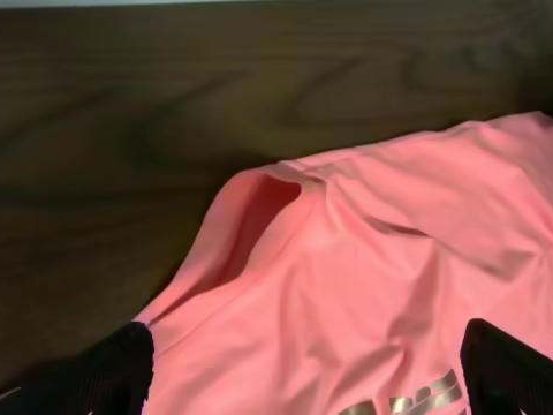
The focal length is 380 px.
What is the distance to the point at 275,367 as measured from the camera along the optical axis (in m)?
0.217

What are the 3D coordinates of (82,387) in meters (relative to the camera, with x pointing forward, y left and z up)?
(0.073, 0.037, -0.034)

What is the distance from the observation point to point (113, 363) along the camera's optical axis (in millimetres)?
82

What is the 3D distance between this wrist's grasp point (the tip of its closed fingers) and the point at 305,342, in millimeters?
141

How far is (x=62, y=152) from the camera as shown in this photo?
223mm

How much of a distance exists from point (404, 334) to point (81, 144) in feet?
0.780

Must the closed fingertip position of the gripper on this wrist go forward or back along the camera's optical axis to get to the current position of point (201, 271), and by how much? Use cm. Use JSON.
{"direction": "forward", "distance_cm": 12.6}

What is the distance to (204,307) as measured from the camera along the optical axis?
21.4 cm

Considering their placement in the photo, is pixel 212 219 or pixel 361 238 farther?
pixel 361 238

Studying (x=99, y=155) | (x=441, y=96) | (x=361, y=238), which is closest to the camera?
(x=99, y=155)

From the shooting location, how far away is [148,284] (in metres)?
0.214

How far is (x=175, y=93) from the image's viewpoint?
0.257 metres

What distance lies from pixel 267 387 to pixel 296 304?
0.163ft

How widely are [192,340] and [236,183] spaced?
97 mm

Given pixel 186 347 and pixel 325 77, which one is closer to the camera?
pixel 186 347

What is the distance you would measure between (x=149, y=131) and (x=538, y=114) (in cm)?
38.9

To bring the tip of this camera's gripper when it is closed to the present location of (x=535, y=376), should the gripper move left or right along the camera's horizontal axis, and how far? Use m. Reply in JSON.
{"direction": "right", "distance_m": 0.039}

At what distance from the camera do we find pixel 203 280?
0.722 ft

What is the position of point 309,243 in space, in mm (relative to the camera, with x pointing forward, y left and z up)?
(246, -22, -24)

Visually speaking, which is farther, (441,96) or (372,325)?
(441,96)

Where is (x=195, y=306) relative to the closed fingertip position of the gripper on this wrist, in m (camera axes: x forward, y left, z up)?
(0.118, 0.050, -0.021)

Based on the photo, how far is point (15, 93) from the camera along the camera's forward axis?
22.5 centimetres

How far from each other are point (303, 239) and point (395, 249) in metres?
0.070

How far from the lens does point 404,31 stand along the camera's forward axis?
0.354m

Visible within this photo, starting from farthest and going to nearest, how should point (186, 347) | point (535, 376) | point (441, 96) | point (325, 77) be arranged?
1. point (441, 96)
2. point (325, 77)
3. point (186, 347)
4. point (535, 376)

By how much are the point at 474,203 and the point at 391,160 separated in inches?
3.38

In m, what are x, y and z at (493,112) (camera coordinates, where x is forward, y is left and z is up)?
(0.360, -0.218, 0.095)
